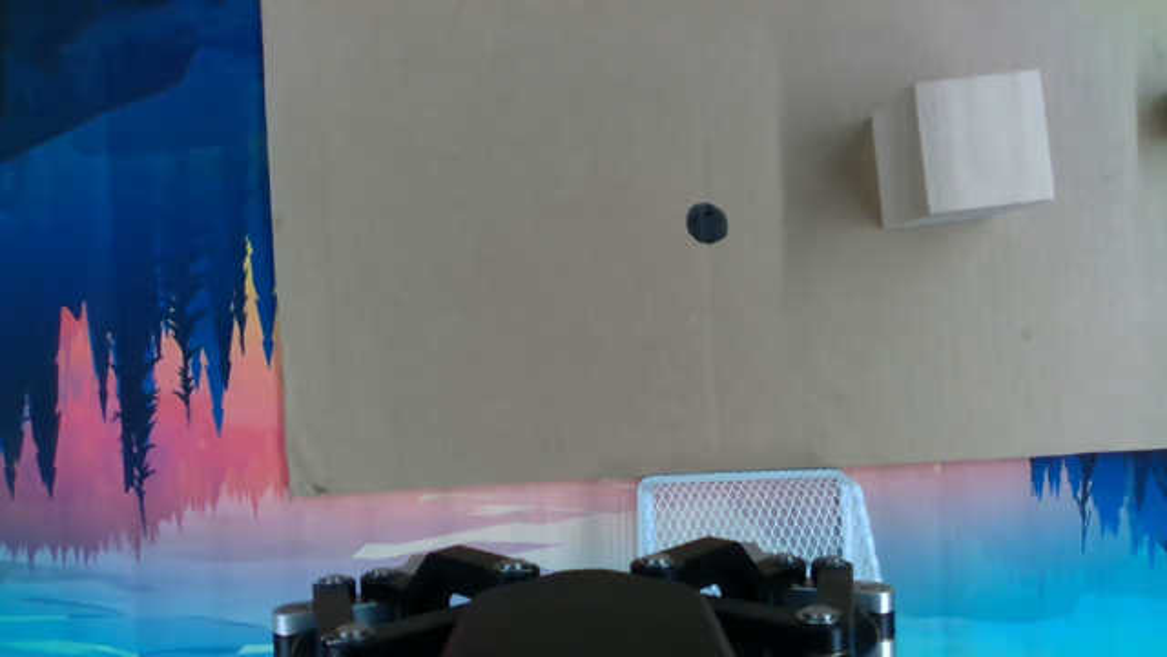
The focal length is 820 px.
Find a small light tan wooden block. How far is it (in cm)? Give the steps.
Location: (961, 134)
Endpoints: (877, 159), (1047, 139)
Size in pixels = √((1047 - 877)² + (159 - 139)²) = 171 px
True size ≈ 8.2 cm
Distance = focal length × true size / size in pixels = 820 × 8.2 / 171 = 39.3 cm
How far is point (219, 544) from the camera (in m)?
0.445
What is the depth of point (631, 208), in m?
0.440
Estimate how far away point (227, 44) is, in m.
0.439
